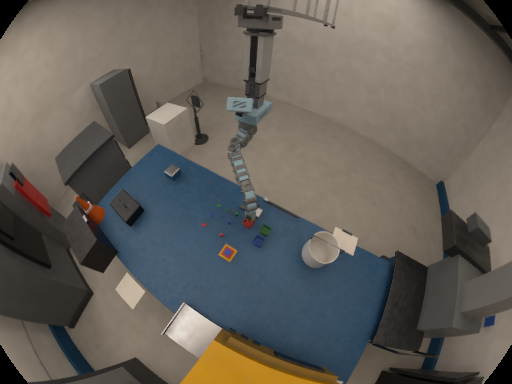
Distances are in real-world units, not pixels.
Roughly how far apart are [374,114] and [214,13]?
5.16 meters

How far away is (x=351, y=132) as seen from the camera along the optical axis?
407.9cm

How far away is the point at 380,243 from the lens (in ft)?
7.98

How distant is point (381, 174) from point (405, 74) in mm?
2415

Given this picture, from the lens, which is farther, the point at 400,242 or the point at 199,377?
the point at 400,242

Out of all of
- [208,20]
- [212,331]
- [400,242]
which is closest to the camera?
[212,331]

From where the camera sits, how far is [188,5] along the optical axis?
2.77m

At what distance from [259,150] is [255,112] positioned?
2074 millimetres

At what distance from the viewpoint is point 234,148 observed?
1417 mm

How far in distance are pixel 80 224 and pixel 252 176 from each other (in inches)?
101.42

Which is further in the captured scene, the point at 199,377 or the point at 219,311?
the point at 219,311

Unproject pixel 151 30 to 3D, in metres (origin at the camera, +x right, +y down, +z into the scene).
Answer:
(-2.558, -3.953, 2.566)

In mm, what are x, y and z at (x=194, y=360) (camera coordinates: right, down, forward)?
(-761, 2085, 1427)

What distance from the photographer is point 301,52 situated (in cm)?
329.8

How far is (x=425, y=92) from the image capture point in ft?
7.38

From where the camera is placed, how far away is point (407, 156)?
361.0cm

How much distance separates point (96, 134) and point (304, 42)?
14.736 ft

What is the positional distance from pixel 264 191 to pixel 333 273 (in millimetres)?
1762

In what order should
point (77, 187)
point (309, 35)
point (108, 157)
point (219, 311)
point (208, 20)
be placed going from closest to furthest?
point (219, 311)
point (77, 187)
point (108, 157)
point (309, 35)
point (208, 20)

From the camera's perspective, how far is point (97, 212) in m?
1.42

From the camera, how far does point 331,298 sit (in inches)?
49.16

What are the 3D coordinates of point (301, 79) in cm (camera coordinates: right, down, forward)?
(116.5, -288.1, 387.3)
